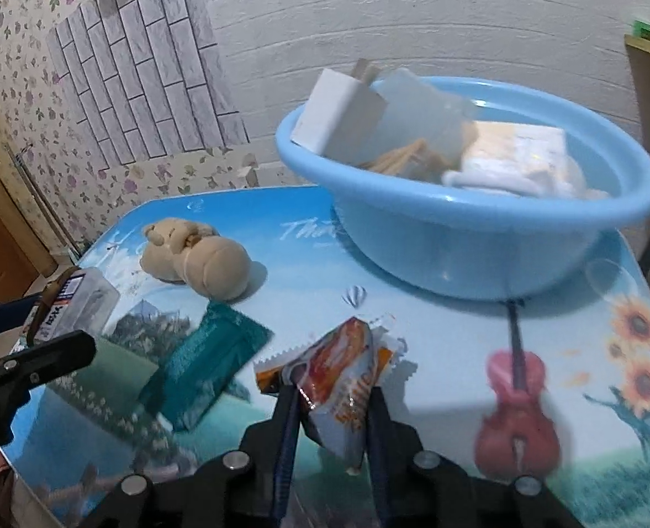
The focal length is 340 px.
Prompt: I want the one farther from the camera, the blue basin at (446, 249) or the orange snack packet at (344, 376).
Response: The blue basin is further.

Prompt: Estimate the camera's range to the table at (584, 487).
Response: It's 9 cm away.

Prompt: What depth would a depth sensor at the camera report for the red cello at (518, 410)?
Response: 13 cm.

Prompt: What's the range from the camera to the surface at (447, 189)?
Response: I'd estimate 11 cm.

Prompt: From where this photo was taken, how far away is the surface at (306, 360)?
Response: Close to 12 cm.

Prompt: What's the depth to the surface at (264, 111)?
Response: It's 74 cm away.

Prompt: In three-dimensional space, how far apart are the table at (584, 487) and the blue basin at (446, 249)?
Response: Close to 14 cm.

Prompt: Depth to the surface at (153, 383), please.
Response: It's about 18 cm away.

